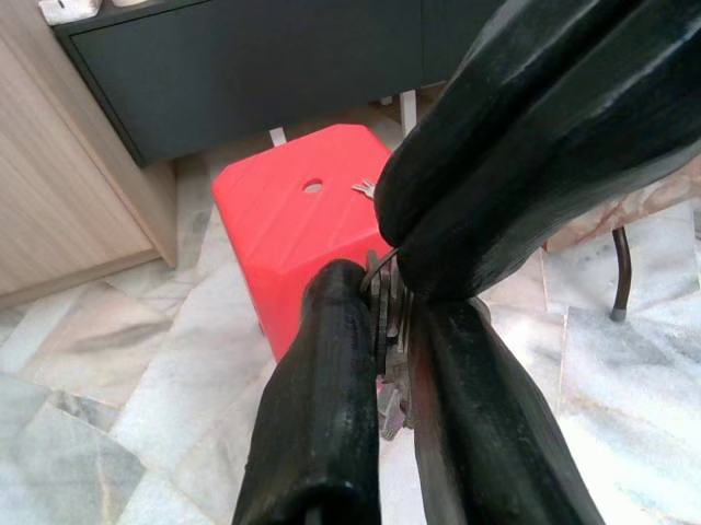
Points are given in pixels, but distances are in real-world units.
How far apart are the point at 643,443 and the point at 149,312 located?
1084mm

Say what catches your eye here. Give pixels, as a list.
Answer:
- keys (389, 318)

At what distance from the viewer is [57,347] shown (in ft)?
3.528

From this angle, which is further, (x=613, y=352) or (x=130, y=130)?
(x=130, y=130)

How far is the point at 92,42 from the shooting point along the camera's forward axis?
91.0 centimetres

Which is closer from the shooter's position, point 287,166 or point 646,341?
point 287,166

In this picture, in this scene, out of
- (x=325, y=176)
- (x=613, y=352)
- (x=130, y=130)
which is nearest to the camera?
(x=325, y=176)

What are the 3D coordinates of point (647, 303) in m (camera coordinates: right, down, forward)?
(0.627, 0.087, 0.944)

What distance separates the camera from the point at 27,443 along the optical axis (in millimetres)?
922

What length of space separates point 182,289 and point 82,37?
0.591 metres

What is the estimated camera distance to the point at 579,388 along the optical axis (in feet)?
2.771

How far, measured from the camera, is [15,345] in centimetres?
110.0

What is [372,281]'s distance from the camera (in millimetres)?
89

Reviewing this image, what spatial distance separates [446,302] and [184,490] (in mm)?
908

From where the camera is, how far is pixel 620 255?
0.868 meters

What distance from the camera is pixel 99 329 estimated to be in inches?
43.02

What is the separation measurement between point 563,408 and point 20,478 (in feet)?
3.478

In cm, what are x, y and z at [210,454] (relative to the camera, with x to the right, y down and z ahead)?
(-27.5, 36.9, 85.4)
